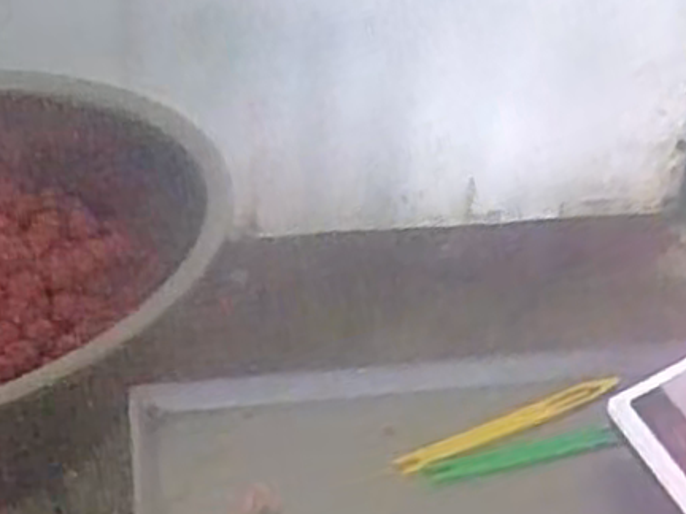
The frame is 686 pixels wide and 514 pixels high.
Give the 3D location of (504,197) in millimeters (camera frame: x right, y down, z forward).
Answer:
(308, -113, 2160)

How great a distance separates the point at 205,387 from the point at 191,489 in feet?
0.279

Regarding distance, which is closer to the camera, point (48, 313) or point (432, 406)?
point (432, 406)

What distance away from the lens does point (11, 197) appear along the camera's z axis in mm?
1250

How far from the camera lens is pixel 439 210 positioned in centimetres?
215.4

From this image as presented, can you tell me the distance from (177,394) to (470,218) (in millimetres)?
1521

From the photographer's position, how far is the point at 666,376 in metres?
0.706

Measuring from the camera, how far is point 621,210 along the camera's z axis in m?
2.270

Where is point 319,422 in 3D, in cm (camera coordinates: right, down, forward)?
(-1.5, 10.6, 71.4)

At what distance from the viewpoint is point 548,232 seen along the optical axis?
7.407 ft

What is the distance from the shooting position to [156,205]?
1251mm

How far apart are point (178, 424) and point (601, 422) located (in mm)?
273

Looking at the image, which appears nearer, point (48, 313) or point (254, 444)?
point (254, 444)

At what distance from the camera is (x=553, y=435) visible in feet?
2.384

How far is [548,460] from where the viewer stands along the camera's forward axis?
710mm

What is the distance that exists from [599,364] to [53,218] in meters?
0.693

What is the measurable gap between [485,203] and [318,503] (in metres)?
1.538

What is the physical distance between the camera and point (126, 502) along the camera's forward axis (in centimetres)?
107.8

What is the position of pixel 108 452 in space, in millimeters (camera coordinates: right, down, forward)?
(-217, 182, 1040)

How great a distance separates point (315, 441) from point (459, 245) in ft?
5.071
